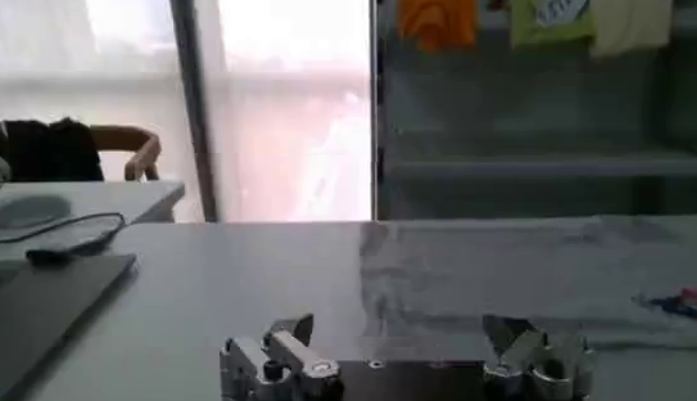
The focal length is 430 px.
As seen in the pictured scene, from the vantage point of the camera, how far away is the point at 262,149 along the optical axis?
5.625 feet

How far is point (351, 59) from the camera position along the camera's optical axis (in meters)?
1.565

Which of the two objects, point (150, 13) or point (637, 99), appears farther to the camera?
point (150, 13)

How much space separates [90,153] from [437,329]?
1.578 meters

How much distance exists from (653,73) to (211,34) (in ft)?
5.022

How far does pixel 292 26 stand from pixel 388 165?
0.759 m

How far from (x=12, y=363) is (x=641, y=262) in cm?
57.1

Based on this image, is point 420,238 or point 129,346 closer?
point 129,346

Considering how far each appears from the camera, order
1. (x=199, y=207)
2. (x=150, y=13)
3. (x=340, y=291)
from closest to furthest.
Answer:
(x=340, y=291) < (x=150, y=13) < (x=199, y=207)

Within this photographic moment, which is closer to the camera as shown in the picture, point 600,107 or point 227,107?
point 600,107

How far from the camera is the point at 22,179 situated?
1.427 metres

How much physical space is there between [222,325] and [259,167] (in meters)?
1.418

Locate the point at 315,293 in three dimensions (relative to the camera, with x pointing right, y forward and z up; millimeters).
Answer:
(-32, 406, -90)

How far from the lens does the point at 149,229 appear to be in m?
0.573

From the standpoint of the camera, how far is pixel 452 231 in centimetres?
53.1

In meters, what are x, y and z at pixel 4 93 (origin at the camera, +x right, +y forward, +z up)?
(-1.344, 1.756, 0.417)

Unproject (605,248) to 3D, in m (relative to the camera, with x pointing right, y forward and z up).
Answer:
(0.299, 0.471, -0.056)

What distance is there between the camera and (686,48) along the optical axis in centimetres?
121.4

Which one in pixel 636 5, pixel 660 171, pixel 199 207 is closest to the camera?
pixel 636 5

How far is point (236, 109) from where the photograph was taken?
1.679m

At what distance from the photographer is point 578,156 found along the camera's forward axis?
3.707ft

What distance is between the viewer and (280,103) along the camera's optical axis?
1650mm

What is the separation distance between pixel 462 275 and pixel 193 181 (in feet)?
5.194
